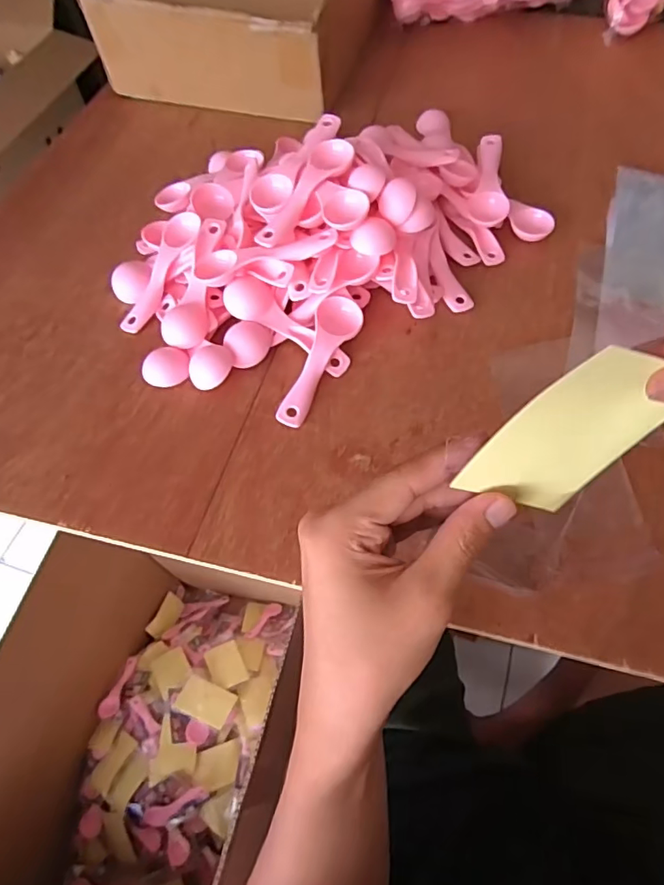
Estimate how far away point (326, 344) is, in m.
0.39
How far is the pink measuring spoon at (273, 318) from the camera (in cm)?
41.1
